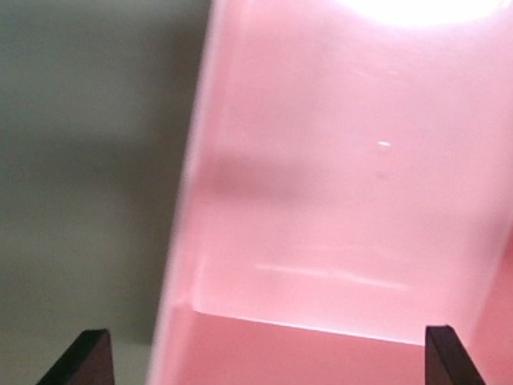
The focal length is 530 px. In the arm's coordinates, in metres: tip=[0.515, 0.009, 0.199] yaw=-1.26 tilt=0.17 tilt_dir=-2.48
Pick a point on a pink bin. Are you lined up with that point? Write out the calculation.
Pink bin: pixel (461, 43)
Going straight down, the gripper lands at: (267, 150)
Gap right in the picture ≈ 0.129 m
Gap up in the picture ≈ 0.069 m
Picture right, in the arm's axes = (cos(yaw), sin(yaw)) = (cos(-1.26), sin(-1.26)) = (0.306, -0.952)
Picture up, in the arm's axes = (-sin(yaw), cos(yaw)) = (0.952, 0.306)
Move = gap right × picture right + gap up × picture up = 0.129 × (0.306, -0.952) + 0.069 × (0.952, 0.306) = (0.105, -0.102) m
Target = tip + move = (0.515, 0.009) + (0.105, -0.102) = (0.620, -0.093) m
Length of the move = √(0.105² + (-0.102)²) = 0.146 m
Lined up (within 0.02 m)? 0.146 ≥ 0.02, so no
